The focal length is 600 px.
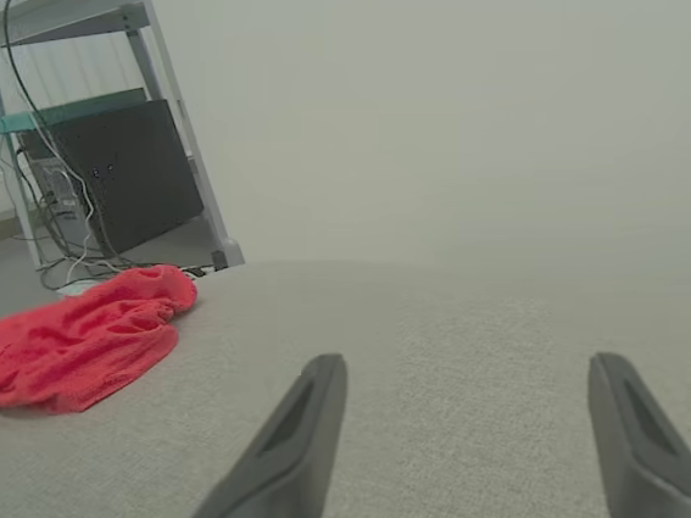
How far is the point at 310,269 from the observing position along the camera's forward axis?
1.988 ft

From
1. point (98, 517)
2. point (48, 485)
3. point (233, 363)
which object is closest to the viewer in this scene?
point (98, 517)

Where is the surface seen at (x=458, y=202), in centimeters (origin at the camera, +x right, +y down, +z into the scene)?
(16.3, -8.1, 86.2)

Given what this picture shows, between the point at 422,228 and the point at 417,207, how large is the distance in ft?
0.11

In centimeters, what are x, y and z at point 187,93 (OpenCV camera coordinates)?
(-26.6, -28.4, 114.0)

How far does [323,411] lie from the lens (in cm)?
9.3

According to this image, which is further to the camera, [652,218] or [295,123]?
[295,123]

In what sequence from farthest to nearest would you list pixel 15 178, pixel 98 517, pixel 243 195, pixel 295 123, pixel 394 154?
pixel 15 178
pixel 243 195
pixel 295 123
pixel 394 154
pixel 98 517

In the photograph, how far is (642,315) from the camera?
36.1 centimetres

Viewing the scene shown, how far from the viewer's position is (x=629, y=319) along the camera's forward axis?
361 millimetres

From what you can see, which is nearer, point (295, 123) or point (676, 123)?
point (676, 123)

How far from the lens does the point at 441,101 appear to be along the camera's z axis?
32.34 inches

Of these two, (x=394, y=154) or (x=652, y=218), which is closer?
(x=652, y=218)

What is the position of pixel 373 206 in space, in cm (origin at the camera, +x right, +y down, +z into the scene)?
(4.6, -8.2, 97.0)

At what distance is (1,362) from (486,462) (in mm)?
366

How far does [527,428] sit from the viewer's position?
27.7 cm

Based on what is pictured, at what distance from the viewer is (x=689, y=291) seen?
380 millimetres

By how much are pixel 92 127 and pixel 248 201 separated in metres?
1.11

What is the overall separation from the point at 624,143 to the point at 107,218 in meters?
1.78

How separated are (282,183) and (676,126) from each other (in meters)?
0.65

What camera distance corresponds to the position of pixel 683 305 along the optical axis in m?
0.36

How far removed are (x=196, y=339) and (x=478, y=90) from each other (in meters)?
0.49

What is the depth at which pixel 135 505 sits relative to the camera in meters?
0.31
